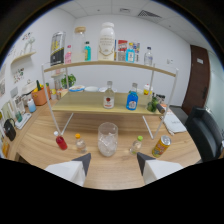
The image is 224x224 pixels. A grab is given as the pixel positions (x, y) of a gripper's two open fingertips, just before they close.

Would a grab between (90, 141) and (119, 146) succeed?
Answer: No

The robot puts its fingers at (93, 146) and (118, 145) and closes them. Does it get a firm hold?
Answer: No

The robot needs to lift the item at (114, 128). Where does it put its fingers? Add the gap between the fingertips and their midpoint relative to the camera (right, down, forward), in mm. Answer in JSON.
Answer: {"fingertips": [[95, 134], [120, 135]], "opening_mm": 84, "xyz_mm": [-13, 76, 283]}

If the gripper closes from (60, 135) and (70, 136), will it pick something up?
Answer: No

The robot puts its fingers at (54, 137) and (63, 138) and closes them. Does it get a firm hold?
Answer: Yes

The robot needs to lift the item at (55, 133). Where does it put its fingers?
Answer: [[54, 140], [62, 136]]

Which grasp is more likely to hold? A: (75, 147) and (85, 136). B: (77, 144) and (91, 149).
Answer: A

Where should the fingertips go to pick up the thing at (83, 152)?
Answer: [[72, 142], [86, 139]]

